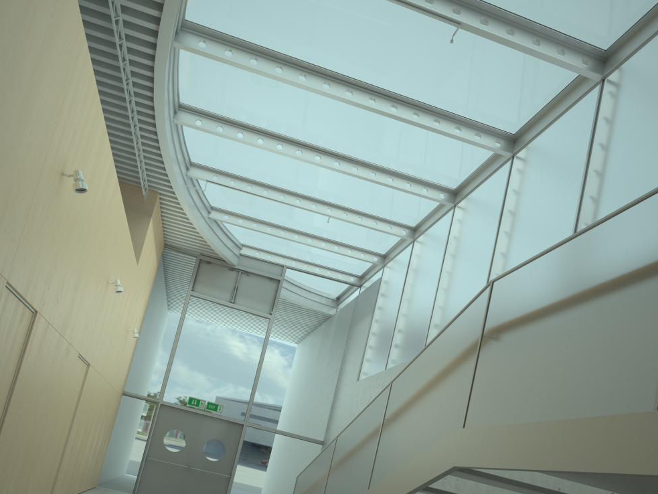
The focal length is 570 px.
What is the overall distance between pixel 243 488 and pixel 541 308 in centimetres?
1084

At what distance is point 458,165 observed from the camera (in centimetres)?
924

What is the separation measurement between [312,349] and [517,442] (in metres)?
11.1

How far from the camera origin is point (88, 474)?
9.89 meters

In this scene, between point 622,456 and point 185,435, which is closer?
point 622,456

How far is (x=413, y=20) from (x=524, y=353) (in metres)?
4.72

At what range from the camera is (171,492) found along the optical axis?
11.8 m

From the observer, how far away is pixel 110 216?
7.35 m

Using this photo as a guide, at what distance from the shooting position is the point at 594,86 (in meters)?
6.88

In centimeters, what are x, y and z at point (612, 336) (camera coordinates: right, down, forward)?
(124, 38, 246)

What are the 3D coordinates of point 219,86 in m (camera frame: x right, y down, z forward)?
(-1.46, -2.04, 8.56)

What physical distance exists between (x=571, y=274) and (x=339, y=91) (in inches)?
214

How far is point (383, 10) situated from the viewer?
6.83 m

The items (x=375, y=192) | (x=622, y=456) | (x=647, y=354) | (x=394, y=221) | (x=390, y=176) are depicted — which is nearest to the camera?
(x=622, y=456)

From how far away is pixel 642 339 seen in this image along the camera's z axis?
7.51 ft

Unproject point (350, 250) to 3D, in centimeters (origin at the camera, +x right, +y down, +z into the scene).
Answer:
(48, 10, 1317)

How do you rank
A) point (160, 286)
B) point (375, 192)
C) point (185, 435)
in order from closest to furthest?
point (375, 192)
point (185, 435)
point (160, 286)

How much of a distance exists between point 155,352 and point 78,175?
27.2 feet

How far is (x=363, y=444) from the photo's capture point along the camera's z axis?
519 centimetres

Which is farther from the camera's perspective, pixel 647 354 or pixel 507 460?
pixel 507 460

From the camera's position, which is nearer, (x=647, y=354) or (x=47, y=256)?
(x=647, y=354)

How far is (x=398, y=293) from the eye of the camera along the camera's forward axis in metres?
11.3

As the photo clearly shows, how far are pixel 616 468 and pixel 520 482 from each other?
1602 millimetres
